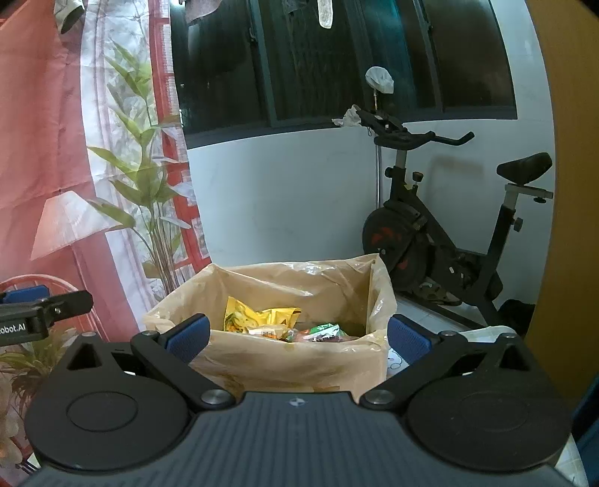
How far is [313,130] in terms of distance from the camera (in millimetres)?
1437

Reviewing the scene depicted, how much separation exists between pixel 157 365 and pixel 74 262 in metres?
0.655

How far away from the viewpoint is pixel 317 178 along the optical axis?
1.500 metres

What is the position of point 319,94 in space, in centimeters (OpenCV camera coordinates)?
(13.7, -94.9, 154.8)

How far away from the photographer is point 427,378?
6.1 centimetres

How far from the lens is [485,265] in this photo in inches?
38.57

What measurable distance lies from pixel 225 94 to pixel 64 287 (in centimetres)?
125.8

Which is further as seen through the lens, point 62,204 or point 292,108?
point 292,108

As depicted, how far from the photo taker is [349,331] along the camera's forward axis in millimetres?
444

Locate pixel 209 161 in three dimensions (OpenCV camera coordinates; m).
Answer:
(-0.397, -0.389, 1.185)

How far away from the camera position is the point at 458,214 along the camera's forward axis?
1300 mm

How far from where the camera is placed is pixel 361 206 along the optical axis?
1681 mm

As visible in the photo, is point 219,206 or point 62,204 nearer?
point 62,204

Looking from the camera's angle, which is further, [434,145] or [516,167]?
[434,145]

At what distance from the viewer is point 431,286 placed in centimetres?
138.6

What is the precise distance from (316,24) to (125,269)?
1.844 m

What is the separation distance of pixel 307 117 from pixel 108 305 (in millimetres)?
1422

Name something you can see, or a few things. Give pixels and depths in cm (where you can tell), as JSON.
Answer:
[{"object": "wooden panel", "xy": [569, 187]}, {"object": "yellow snack packet", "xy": [258, 318], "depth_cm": 44.2}, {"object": "green packet", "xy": [325, 330]}, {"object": "black exercise bike", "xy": [441, 232], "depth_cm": 115.2}, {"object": "tan plastic bag", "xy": [300, 363], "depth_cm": 26.1}]
